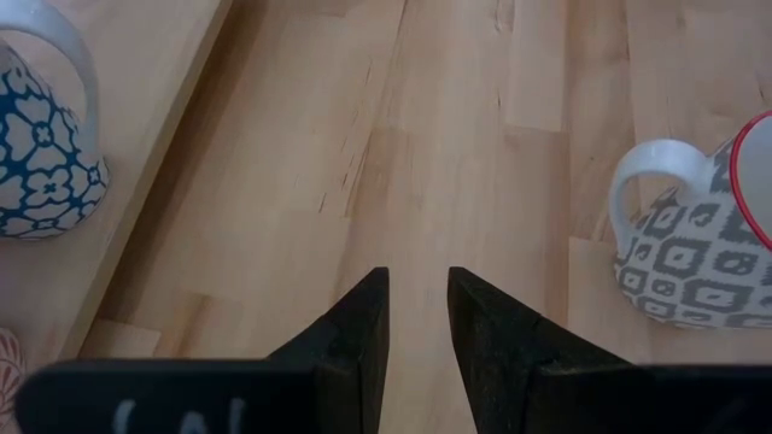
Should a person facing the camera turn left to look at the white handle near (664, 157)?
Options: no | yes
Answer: yes
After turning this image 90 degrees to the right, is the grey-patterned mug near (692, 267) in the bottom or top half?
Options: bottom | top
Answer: bottom
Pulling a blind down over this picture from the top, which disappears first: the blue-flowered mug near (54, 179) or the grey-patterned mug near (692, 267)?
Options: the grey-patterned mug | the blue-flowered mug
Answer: the blue-flowered mug
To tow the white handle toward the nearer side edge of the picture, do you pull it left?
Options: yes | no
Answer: no
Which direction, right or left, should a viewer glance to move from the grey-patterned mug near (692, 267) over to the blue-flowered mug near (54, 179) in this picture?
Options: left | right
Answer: left
